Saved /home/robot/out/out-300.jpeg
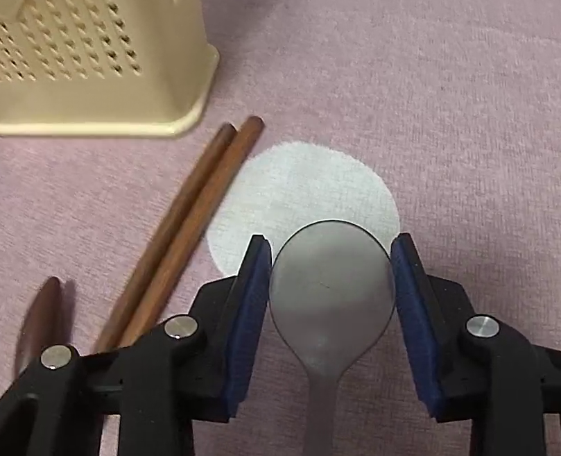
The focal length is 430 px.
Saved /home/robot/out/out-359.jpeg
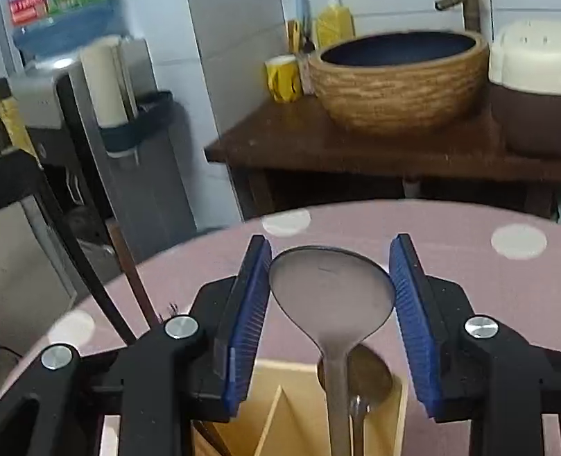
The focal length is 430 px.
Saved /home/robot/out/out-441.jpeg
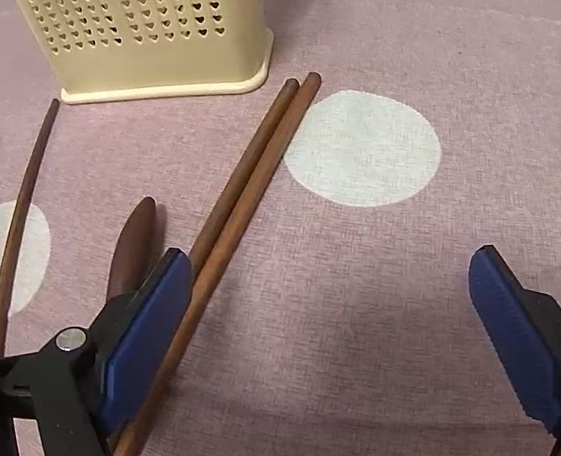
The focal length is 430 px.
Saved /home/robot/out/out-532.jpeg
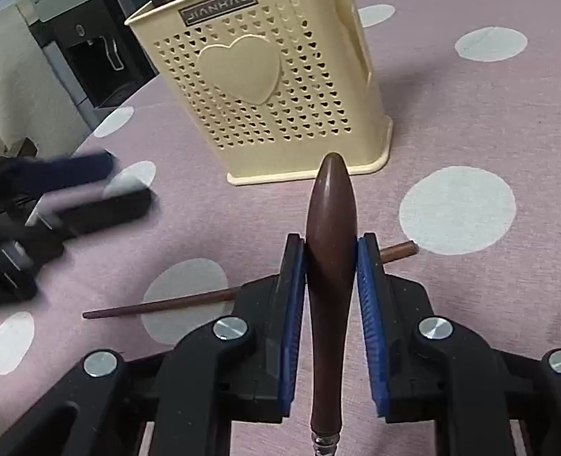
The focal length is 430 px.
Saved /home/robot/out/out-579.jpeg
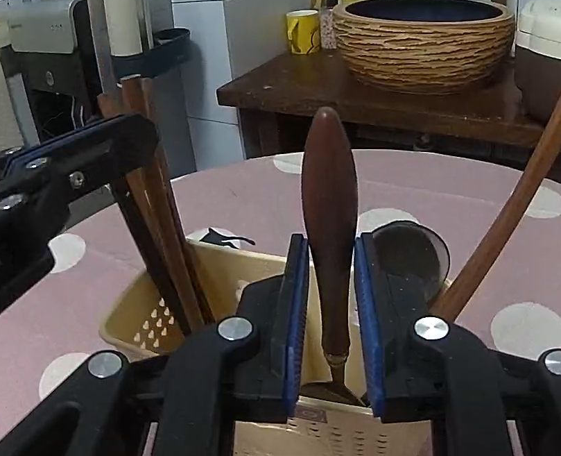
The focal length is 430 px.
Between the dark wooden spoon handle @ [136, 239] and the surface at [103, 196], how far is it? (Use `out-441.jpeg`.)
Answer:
4 centimeters
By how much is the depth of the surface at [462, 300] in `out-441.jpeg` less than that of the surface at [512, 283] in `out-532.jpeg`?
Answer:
5 centimeters
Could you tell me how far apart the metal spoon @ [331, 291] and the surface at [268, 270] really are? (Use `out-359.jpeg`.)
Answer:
2 centimeters
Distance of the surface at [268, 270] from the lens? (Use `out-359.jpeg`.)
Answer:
12 centimeters
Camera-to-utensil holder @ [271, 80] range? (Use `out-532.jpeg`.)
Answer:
25 centimeters
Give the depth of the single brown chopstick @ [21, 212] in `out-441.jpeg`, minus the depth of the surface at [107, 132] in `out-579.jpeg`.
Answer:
6 centimeters
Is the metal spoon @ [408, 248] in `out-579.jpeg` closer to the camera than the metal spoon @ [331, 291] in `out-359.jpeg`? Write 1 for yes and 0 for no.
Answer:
0
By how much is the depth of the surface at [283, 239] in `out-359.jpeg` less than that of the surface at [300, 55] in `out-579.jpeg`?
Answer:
43 centimeters
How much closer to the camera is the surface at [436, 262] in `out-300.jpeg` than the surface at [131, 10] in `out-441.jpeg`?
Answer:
4 centimeters
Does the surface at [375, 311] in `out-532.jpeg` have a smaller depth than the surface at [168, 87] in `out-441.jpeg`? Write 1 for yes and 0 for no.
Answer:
1
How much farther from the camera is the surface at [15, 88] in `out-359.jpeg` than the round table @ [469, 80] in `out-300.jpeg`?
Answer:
61 centimeters
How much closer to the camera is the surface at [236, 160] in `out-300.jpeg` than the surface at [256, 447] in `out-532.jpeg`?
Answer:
3 centimeters
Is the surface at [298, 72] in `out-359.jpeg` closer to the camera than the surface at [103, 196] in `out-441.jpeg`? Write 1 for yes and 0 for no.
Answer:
0
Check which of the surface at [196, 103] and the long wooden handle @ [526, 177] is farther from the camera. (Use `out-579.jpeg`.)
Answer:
The surface at [196, 103]
